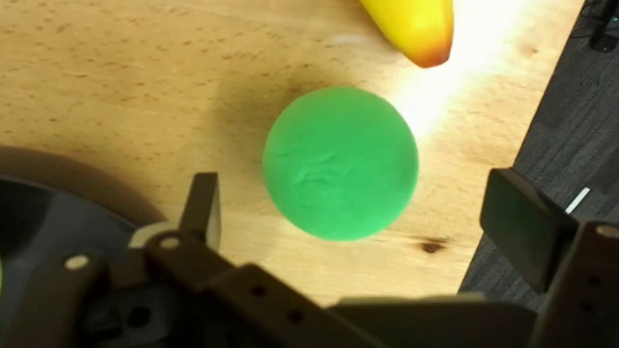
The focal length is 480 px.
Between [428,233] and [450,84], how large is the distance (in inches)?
3.12

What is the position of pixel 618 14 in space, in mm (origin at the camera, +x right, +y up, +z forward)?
(704, 366, 1126)

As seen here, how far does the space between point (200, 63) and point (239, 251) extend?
0.09m

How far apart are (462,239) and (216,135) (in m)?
0.14

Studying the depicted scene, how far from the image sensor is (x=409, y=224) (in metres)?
0.25

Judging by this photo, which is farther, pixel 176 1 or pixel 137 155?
pixel 137 155

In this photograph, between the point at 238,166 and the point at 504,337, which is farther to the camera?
the point at 238,166

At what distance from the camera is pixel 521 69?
0.22 metres

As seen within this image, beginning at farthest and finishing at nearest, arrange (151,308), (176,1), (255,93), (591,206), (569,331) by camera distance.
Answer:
(591,206)
(255,93)
(176,1)
(151,308)
(569,331)

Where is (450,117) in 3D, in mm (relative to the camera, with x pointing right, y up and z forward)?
(66, 26, 226)

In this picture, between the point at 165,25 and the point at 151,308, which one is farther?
the point at 165,25

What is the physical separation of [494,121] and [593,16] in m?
1.16

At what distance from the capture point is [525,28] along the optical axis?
0.21 metres

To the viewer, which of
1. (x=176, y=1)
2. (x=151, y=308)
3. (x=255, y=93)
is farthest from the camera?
(x=255, y=93)

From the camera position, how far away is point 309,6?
0.630 feet

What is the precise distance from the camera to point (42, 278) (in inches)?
3.91

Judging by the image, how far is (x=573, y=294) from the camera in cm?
9.0

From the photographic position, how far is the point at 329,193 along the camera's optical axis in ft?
0.56

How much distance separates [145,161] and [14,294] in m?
0.09

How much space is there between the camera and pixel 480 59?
0.711 feet

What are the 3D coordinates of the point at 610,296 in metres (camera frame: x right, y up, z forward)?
(0.055, -0.022, 0.090)

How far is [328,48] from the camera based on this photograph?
0.20m

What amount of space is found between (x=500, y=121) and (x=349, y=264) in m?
0.10
